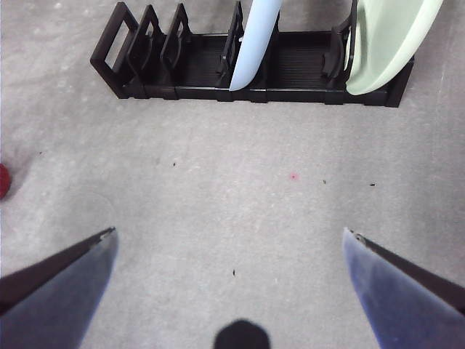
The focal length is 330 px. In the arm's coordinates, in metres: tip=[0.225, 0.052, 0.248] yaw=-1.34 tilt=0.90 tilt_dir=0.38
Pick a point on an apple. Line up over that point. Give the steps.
Apple: pixel (3, 180)
Where the gripper would land: (277, 310)
Gap right in the picture ≈ -0.363 m
Gap up in the picture ≈ 0.164 m
Picture right, in the arm's axes = (cos(yaw), sin(yaw)) = (cos(-1.34), sin(-1.34)) = (0.229, -0.973)
Picture up, in the arm's axes = (-sin(yaw), cos(yaw)) = (0.973, 0.229)
Move = gap right · picture right + gap up · picture up = -0.363 · (0.229, -0.973) + 0.164 · (0.973, 0.229) = (0.076, 0.391) m
Target = tip + move = (0.225, 0.052) + (0.076, 0.391) = (0.301, 0.443) m
Distance to move = √(0.076² + 0.391²) = 0.398 m
Lined up before moving (within 0.02 m)? 0.398 ≥ 0.02, so no
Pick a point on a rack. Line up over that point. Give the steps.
Rack: pixel (227, 94)
Where the gripper would land: (277, 310)
Gap right in the picture ≈ -0.053 m
Gap up in the picture ≈ 0.272 m
Picture right, in the arm's axes = (cos(yaw), sin(yaw)) = (cos(-1.34), sin(-1.34)) = (0.229, -0.973)
Picture up, in the arm's axes = (-sin(yaw), cos(yaw)) = (0.973, 0.229)
Move = gap right · picture right + gap up · picture up = -0.053 · (0.229, -0.973) + 0.272 · (0.973, 0.229) = (0.253, 0.114) m
Target = tip + move = (0.225, 0.052) + (0.253, 0.114) = (0.478, 0.166) m
Distance to move = √(0.253² + 0.114²) = 0.277 m
Lined up before moving (within 0.02 m)? 0.277 ≥ 0.02, so no
